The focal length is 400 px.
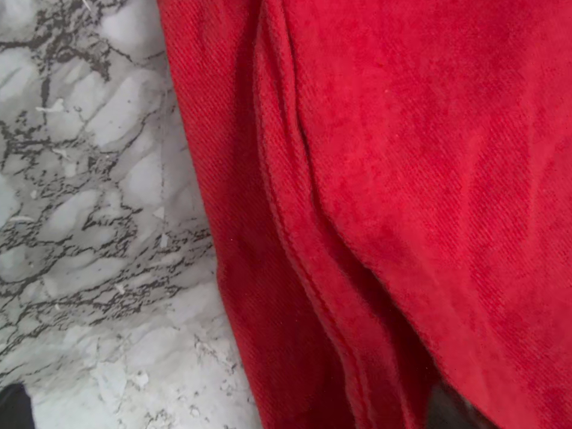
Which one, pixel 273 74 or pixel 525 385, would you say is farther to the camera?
pixel 525 385

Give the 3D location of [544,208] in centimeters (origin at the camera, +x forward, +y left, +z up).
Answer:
(14.9, -8.3, 0.3)

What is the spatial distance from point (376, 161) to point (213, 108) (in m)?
0.056

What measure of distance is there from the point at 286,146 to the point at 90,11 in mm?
81

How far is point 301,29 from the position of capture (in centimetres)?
12.4

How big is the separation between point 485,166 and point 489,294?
0.041 metres

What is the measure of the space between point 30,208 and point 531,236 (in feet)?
0.570

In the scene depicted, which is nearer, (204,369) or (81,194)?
(81,194)

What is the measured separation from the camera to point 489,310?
15.3 cm

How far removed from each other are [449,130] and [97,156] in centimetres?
11.9

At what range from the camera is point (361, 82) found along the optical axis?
0.131 metres

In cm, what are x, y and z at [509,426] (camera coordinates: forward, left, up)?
(16.1, -7.5, -6.7)

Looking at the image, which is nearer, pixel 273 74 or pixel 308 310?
pixel 273 74

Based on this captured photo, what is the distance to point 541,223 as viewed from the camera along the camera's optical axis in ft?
0.490

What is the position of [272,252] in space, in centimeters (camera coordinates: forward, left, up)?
(14.8, 0.6, -1.2)

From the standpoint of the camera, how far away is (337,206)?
0.436 feet

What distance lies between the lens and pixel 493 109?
135mm

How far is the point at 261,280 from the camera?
150 mm

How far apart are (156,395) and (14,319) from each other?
0.202ft

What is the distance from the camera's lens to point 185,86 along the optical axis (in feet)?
0.424

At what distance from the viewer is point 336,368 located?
159mm
